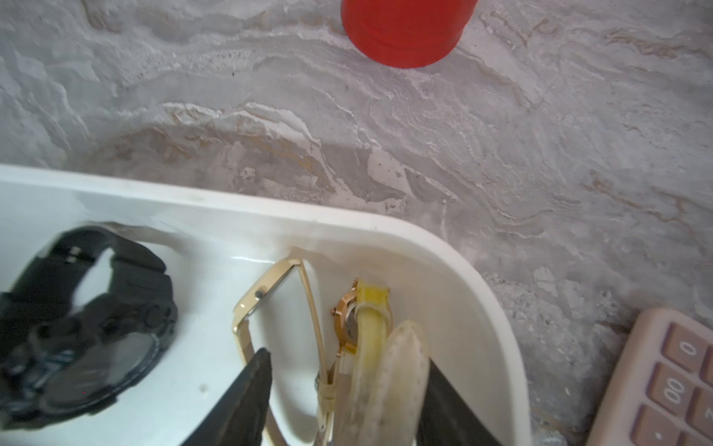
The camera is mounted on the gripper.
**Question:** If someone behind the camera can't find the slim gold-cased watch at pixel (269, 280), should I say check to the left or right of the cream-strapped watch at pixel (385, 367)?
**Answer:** left

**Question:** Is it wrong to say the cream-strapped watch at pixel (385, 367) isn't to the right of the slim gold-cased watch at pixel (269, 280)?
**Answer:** yes

